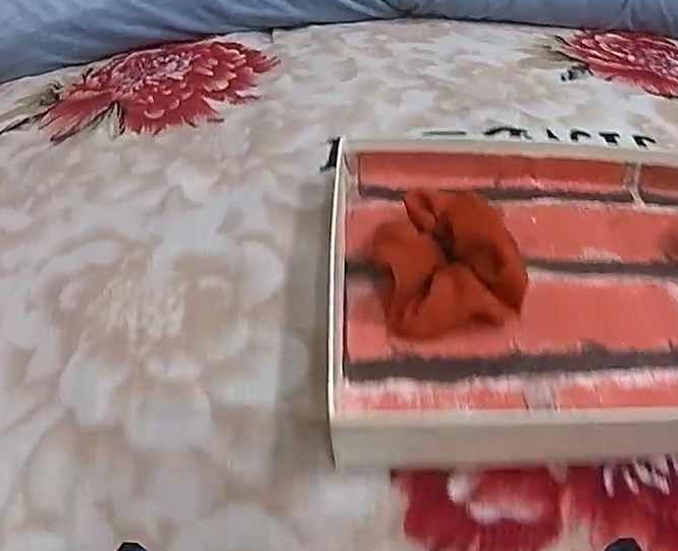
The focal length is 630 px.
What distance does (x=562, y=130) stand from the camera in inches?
19.37

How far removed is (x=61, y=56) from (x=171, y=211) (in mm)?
460

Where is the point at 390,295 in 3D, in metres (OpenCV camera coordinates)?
(0.028, 0.010, 0.335)

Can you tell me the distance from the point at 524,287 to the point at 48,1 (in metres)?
0.72

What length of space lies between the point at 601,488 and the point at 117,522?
20.4 cm

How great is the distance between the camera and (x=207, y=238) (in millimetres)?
393

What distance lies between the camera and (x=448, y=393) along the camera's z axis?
280 millimetres

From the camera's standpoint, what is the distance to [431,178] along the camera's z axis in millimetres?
424

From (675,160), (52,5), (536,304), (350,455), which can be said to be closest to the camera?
(350,455)

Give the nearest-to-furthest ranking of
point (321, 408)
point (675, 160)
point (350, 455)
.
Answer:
point (350, 455) → point (321, 408) → point (675, 160)

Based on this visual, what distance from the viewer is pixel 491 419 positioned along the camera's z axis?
22.7 cm

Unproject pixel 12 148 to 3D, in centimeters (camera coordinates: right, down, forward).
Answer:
(-31.9, -13.6, 55.6)

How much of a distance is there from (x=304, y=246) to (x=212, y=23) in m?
0.48

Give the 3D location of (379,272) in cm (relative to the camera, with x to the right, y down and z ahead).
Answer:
(2.2, -0.2, 34.9)

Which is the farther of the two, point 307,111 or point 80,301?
point 307,111

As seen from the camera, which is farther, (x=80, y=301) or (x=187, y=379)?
(x=80, y=301)

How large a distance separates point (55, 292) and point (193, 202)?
0.12 meters

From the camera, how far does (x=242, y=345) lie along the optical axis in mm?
315

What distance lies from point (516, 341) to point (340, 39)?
51.0 centimetres

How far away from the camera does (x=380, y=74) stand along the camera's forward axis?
601 mm

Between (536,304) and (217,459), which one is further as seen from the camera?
(536,304)

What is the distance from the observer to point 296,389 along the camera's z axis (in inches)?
11.41

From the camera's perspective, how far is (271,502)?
0.24 metres
